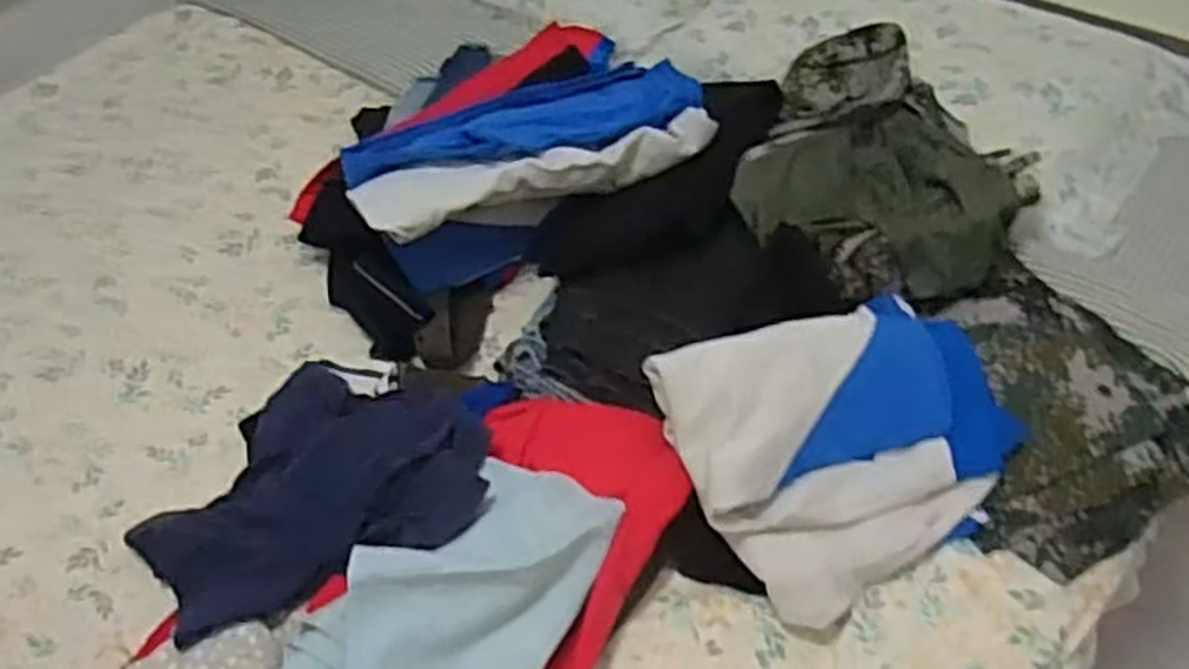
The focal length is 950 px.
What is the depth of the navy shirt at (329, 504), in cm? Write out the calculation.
Endpoints: (141, 557), (471, 411)
Physical size ≈ 39.7 cm
Size in the image = √((471 − 141)² + (557 − 411)²) = 361 px
Distance from the camera = focal length × physical size / size in the image = 950 × 39.7 / 361 = 104.5 cm
